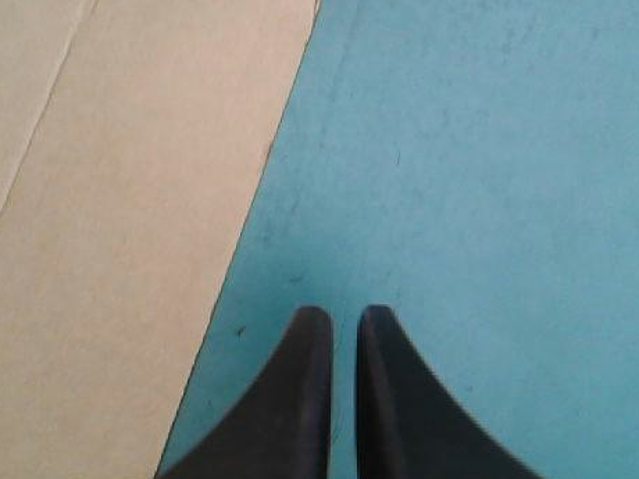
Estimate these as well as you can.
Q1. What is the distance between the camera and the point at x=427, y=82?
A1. 31.2 centimetres

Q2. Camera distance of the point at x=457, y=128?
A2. 31.2 centimetres

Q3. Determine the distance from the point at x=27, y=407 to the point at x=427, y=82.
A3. 22.1 centimetres

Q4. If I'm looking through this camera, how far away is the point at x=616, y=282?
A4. 31.4 centimetres

